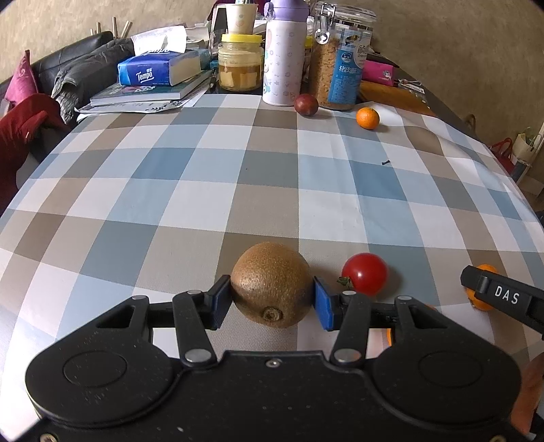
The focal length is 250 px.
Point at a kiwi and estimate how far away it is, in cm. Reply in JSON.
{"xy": [271, 278], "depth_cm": 12.7}
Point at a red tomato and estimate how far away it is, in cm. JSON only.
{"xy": [365, 270], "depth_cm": 16.6}
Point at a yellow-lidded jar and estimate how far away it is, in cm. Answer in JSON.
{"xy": [240, 55], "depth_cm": 37.4}
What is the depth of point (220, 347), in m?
0.151
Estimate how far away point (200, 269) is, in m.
0.189
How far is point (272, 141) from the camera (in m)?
0.314
